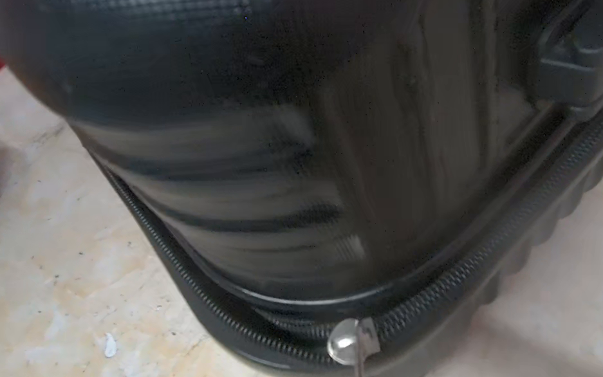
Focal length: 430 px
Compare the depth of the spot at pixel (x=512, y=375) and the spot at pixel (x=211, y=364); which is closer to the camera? Of the spot at pixel (x=211, y=364) and the spot at pixel (x=512, y=375), the one nearer the lens is the spot at pixel (x=512, y=375).
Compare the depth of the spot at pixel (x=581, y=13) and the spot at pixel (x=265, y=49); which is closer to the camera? Of the spot at pixel (x=265, y=49) and the spot at pixel (x=581, y=13), the one nearer the lens is the spot at pixel (x=265, y=49).
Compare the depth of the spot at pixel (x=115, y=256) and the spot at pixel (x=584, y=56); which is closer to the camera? Of the spot at pixel (x=584, y=56) and the spot at pixel (x=115, y=256), the one nearer the lens is the spot at pixel (x=584, y=56).
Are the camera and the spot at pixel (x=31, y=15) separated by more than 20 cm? no
